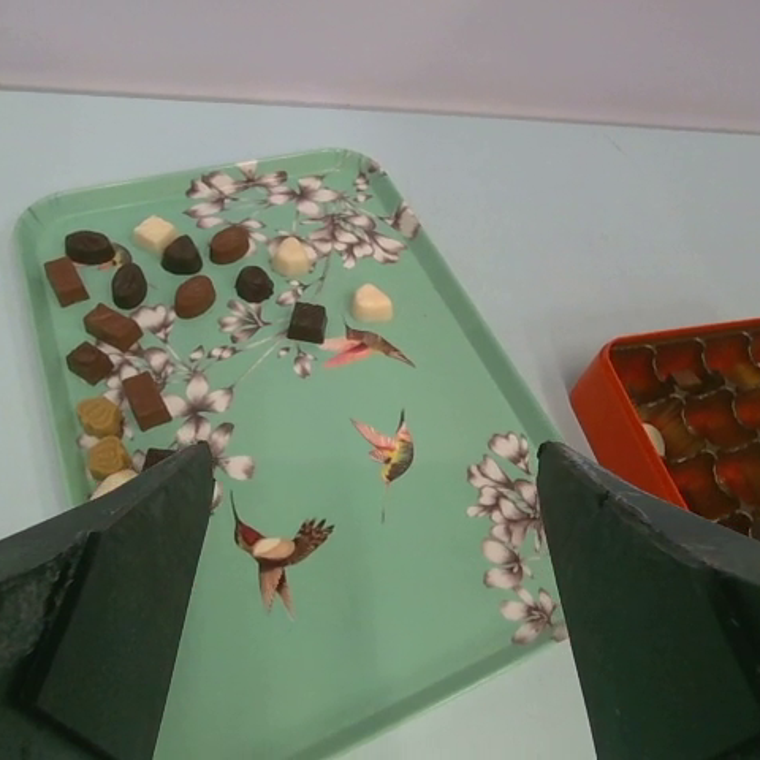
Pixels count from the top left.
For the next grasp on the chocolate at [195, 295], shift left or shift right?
left

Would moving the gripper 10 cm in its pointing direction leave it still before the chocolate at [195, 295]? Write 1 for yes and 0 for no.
1

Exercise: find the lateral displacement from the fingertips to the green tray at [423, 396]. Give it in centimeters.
3.3 cm right

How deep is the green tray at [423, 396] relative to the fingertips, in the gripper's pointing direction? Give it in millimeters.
195 mm

